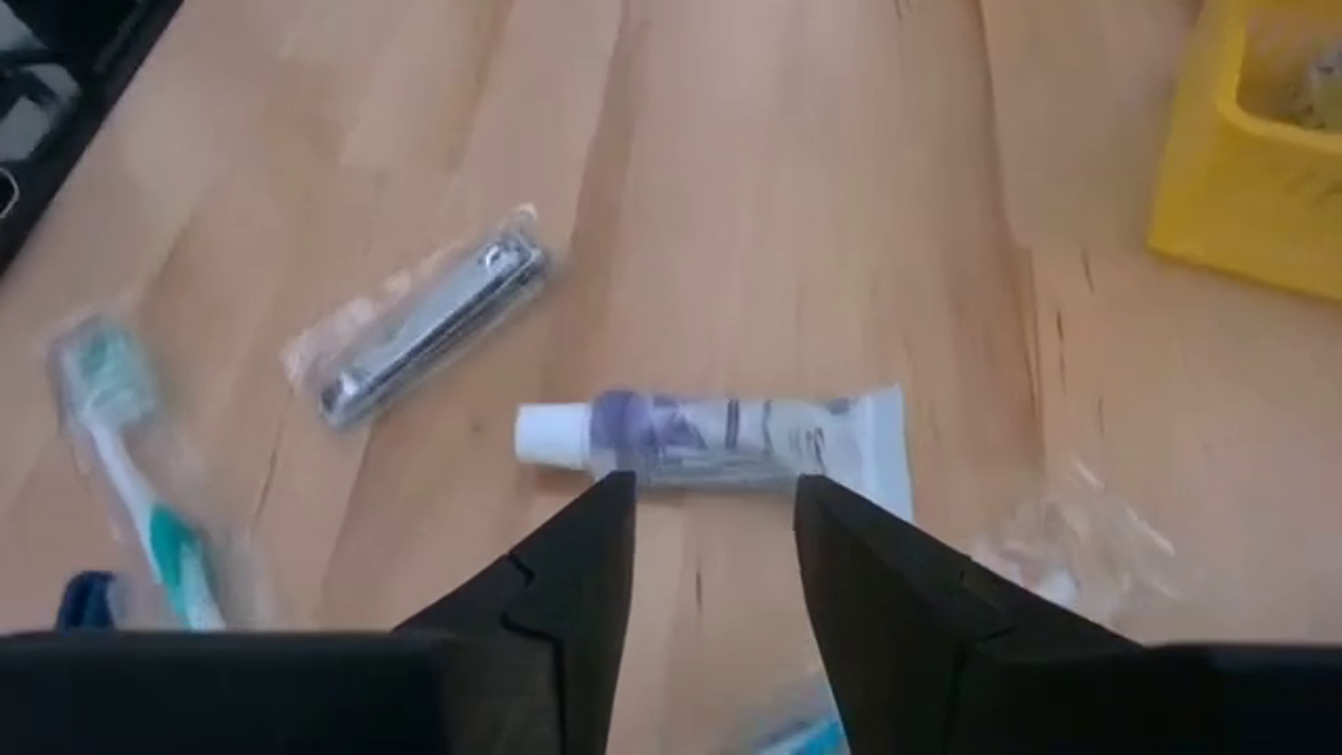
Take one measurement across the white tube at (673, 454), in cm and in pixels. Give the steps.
Real size ≈ 9.7 cm
Endpoints: (516, 454), (906, 454)
Apparent size = 906 - 516 = 390 px
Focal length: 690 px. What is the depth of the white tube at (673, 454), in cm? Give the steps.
Distance from the camera = focal length * real size / apparent size = 690 * 9.7 / 390 = 17.2 cm
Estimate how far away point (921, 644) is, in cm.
6.6
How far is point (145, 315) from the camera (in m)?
0.22
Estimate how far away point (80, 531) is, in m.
0.19
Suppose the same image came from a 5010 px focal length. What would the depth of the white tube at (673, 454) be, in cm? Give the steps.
Distance from the camera = focal length * real size / apparent size = 5010 * 9.7 / 390 = 124.6 cm
